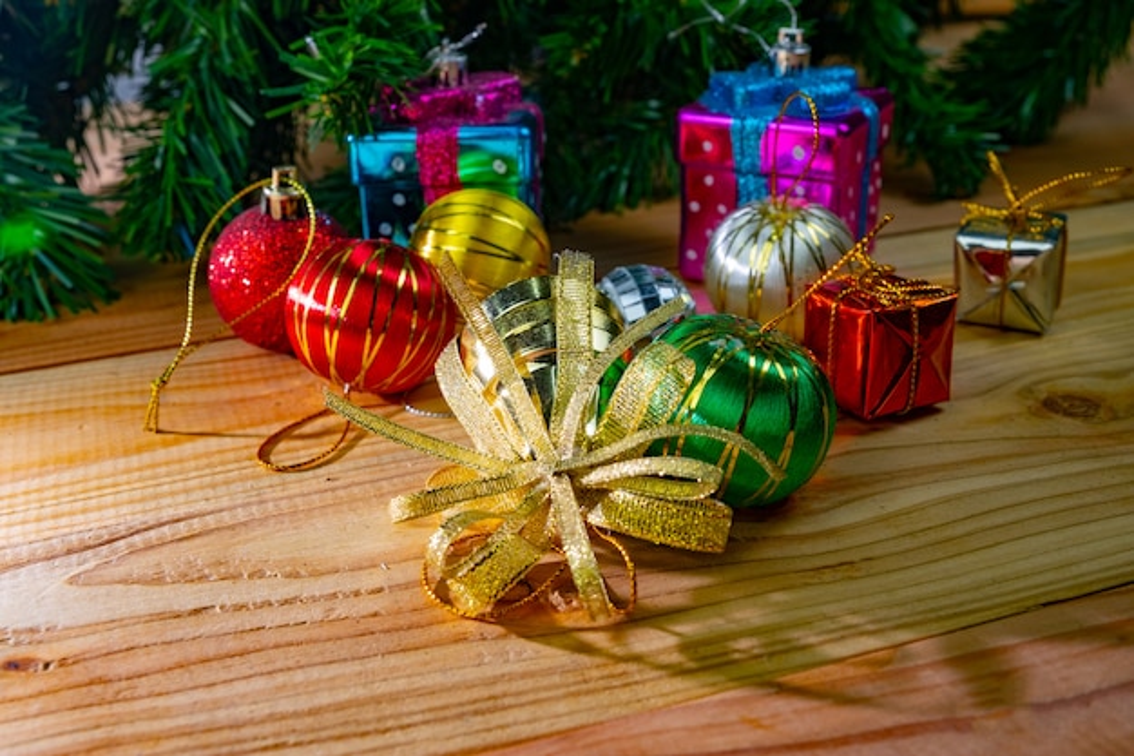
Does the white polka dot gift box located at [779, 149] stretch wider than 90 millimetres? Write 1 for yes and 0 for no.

0

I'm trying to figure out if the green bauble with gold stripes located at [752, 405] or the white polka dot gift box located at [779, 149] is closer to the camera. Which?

The green bauble with gold stripes.

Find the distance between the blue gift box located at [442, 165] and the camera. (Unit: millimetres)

636 millimetres.

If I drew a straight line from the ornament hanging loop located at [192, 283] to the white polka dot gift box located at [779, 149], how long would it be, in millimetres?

~198 millimetres

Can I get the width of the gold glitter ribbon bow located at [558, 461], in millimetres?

roughly 82 millimetres

